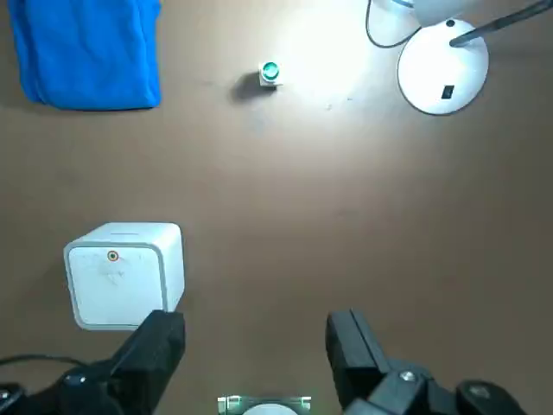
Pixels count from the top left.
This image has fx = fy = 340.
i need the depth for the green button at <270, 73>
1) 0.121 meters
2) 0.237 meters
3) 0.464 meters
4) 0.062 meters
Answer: 3) 0.464 meters
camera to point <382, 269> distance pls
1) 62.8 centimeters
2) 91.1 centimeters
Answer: 1) 62.8 centimeters
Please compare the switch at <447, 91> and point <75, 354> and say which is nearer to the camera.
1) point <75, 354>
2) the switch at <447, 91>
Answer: 2) the switch at <447, 91>
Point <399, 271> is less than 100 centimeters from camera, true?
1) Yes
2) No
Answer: 1) Yes
